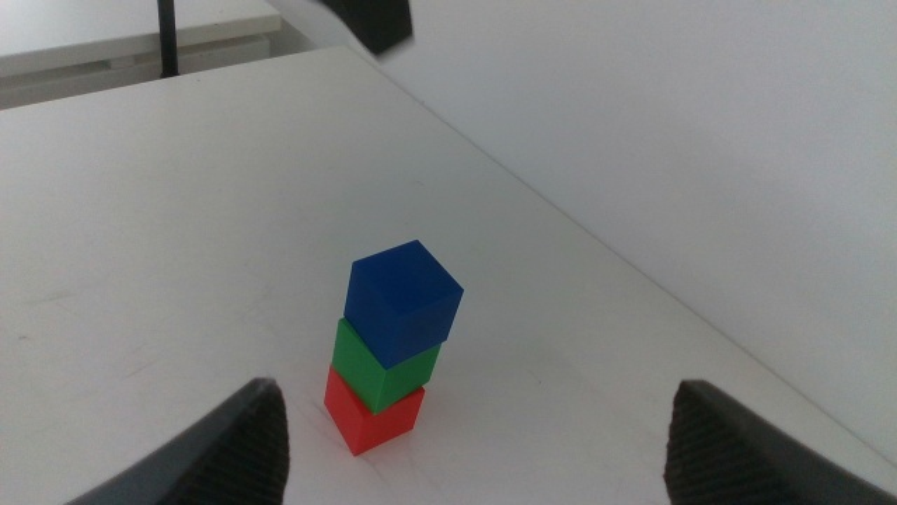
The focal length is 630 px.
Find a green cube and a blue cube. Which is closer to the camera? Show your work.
Green cube: at (381, 386), depth ~ 40.5 cm
Blue cube: at (402, 299), depth ~ 36.5 cm
Comparison: 36.5 < 40.5
Closer to the camera: blue cube
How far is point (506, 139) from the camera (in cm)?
75.2
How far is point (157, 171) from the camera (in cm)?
61.0
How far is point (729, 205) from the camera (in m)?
0.59
